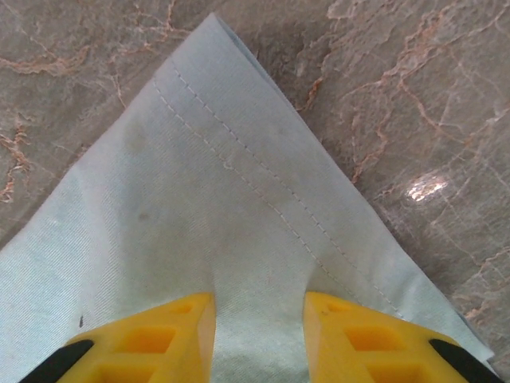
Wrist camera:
Is the cloth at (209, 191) on the gripper's line, within 0.02 m? Answer in JSON.
=> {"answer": false}
How far forward, along the gripper's axis, is the cloth from the tips of the jaws (meters)? Answer in JSON.
=> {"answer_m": 0.009}
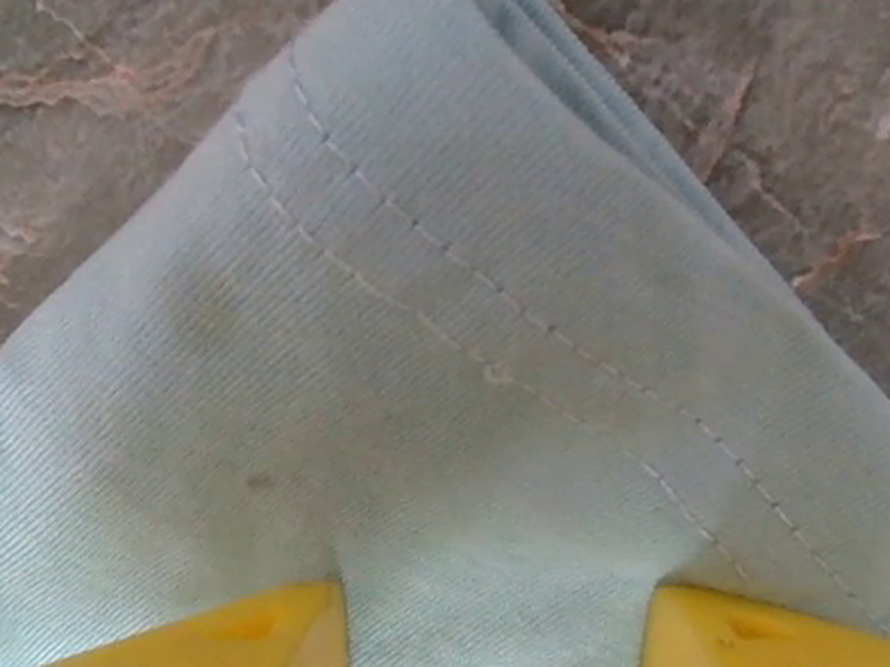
Is the cloth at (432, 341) on the gripper's line, within 0.05 m? Answer in JSON.
=> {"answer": true}
